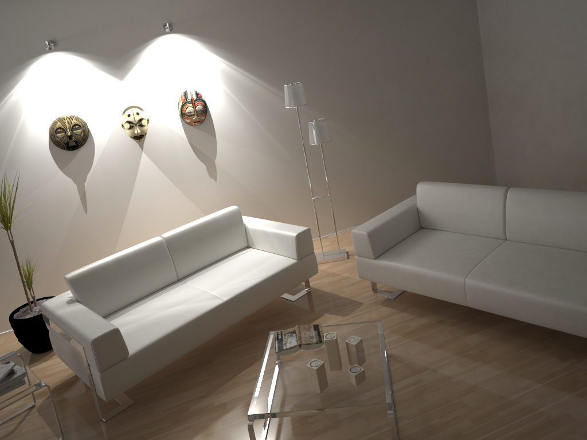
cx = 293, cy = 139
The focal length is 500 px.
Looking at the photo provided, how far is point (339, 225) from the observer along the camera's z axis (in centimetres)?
530

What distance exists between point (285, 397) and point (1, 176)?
3.13 m

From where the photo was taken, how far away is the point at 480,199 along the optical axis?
3.62 m

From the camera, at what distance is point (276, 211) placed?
199 inches

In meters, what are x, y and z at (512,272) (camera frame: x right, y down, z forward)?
(1.32, 0.81, 3.04)

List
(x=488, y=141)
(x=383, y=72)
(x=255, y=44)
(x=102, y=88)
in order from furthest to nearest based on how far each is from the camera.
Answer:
(x=488, y=141)
(x=383, y=72)
(x=255, y=44)
(x=102, y=88)

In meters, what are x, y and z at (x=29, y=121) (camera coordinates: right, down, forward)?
(-2.24, -0.15, 4.26)

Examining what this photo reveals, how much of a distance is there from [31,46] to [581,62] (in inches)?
188

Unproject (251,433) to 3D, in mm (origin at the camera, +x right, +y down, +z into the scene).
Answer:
(-200, 1419, 2419)

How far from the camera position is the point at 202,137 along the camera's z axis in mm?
4742

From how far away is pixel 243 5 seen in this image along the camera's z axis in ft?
15.5

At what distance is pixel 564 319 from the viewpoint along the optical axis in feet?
8.86

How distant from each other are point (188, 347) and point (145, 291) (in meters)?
0.64

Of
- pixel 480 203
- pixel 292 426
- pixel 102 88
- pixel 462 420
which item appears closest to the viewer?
pixel 462 420

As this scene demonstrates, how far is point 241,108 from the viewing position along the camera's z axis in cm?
483

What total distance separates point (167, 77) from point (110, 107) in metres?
0.57

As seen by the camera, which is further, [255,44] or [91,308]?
[255,44]

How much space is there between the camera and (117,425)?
2909 mm

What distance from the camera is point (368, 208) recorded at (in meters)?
5.39

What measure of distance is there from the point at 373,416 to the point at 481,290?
3.23 ft

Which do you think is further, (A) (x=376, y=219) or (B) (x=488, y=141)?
(B) (x=488, y=141)

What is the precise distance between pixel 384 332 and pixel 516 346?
82 centimetres

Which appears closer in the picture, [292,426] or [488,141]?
[292,426]
